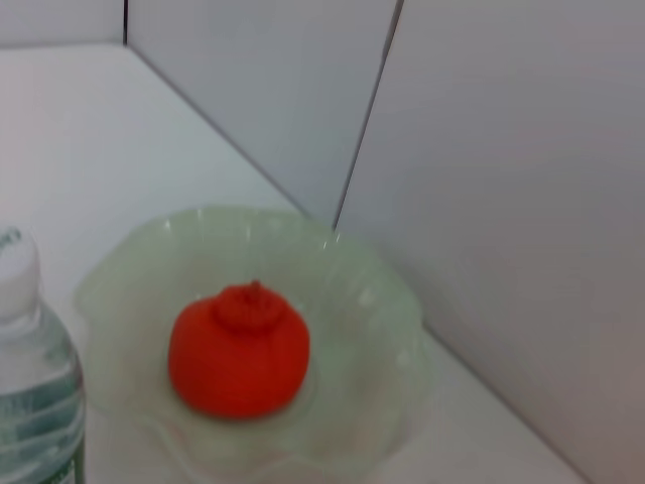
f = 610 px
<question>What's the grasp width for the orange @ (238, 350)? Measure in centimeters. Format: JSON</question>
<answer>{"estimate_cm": 8.4}</answer>
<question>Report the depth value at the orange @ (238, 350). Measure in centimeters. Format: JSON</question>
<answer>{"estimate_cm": 35.3}</answer>
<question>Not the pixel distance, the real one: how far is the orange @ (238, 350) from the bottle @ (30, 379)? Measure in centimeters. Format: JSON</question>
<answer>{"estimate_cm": 14.6}</answer>
